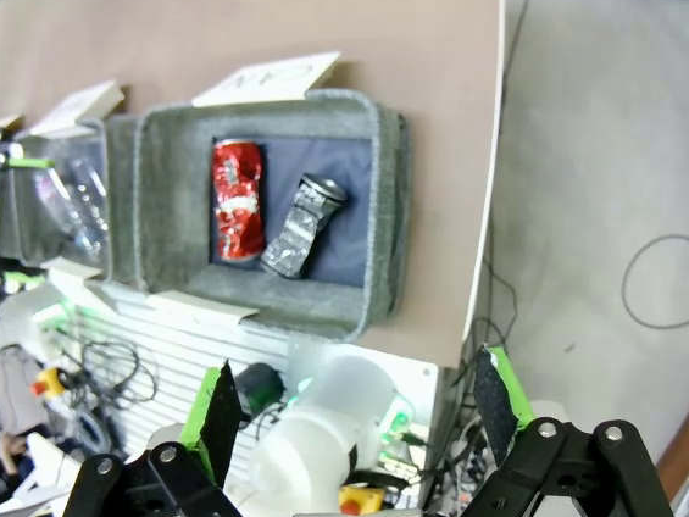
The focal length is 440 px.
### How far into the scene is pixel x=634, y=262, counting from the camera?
102.8 cm

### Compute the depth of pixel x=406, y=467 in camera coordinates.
55.8 cm

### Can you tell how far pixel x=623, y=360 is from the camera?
106.5 cm

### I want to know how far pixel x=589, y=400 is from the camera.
112.1 cm

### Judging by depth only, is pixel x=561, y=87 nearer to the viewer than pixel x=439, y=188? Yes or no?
no

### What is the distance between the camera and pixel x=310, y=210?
43.3 cm

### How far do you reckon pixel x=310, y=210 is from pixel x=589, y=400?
111.9 cm

